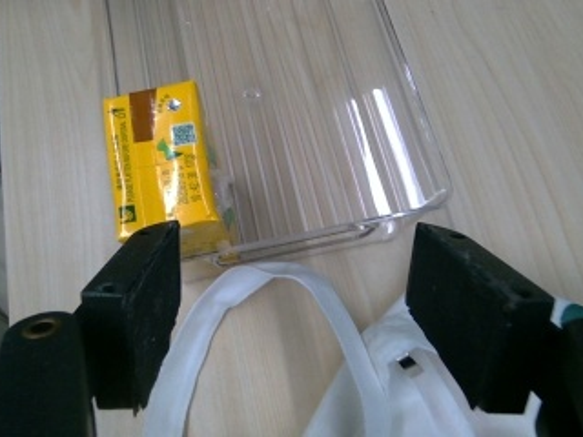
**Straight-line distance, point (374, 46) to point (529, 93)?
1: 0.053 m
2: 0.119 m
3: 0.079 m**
2

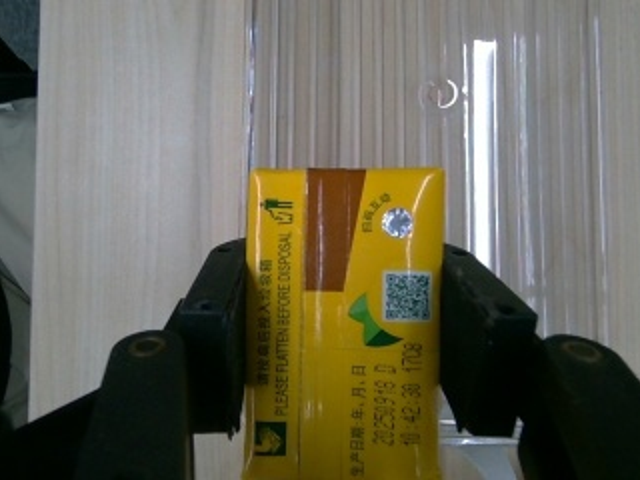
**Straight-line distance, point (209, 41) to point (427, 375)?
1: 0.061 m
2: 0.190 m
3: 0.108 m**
2

